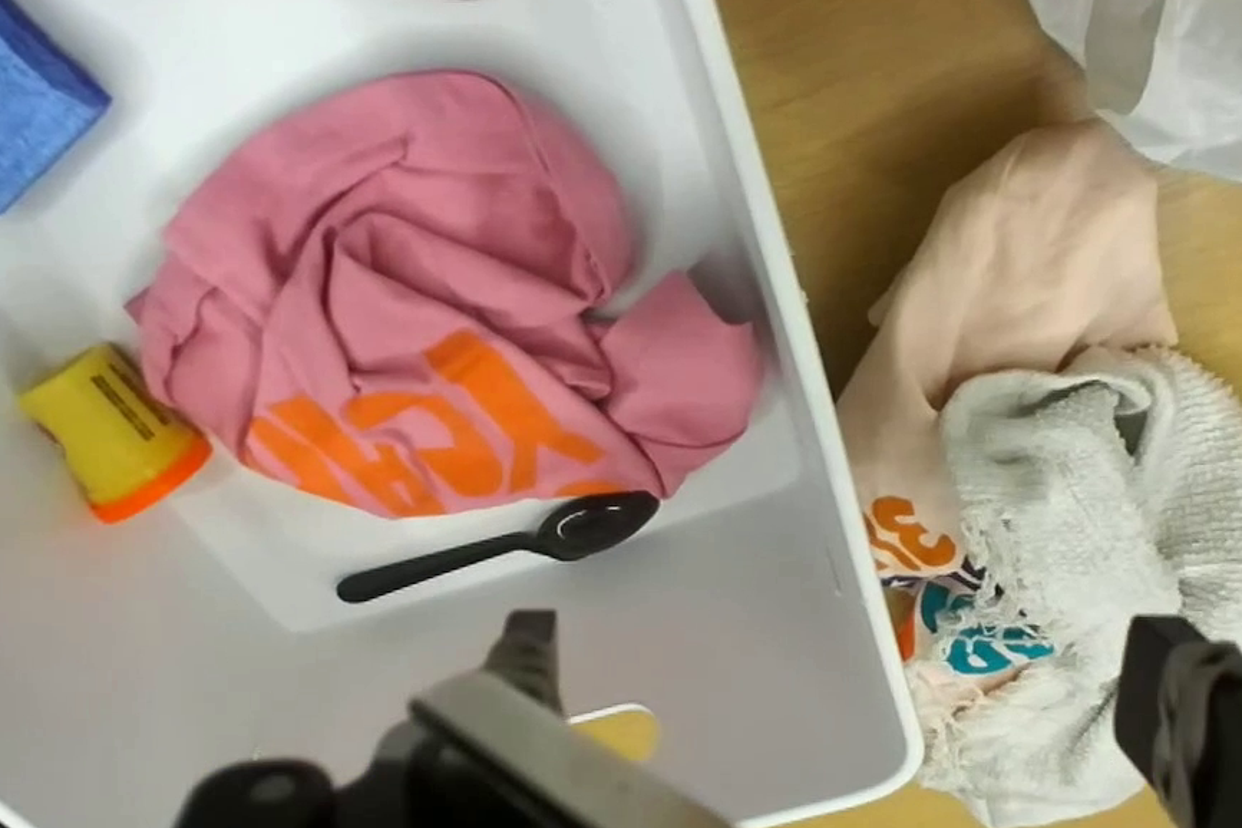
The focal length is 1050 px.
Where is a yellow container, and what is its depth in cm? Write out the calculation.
Location: (139, 451)
Edges: (69, 361), (164, 496)
Size in the image = sqrt((164 - 69)**2 + (496 - 361)**2) = 165 px
True size ~ 5.8 cm
Depth = focal length * true size / size in the image = 1050 * 5.8 / 165 = 36.9 cm
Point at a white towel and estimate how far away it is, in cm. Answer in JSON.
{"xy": [1139, 508], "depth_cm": 40.1}
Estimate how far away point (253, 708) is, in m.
0.48
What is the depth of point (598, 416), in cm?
40.3
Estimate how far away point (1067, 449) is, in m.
0.39
